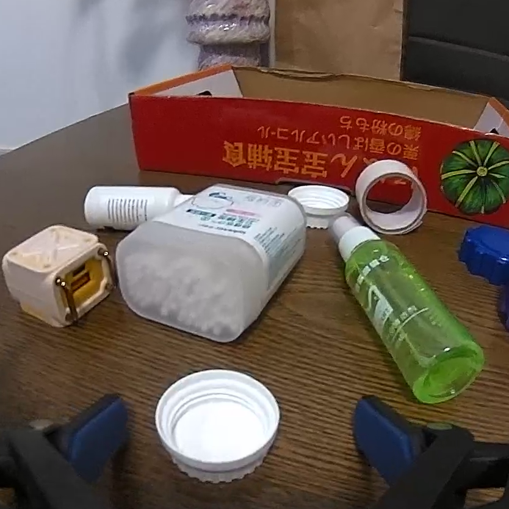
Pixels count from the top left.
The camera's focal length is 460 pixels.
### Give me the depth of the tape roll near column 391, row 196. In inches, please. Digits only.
12

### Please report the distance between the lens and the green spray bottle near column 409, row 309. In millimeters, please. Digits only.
176

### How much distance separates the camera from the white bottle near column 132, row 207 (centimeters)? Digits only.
28

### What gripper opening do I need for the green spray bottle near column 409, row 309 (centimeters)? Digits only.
3

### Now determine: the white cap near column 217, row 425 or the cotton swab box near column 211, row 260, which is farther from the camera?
cotton swab box

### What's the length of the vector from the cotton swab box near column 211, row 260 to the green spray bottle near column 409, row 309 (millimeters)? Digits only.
85

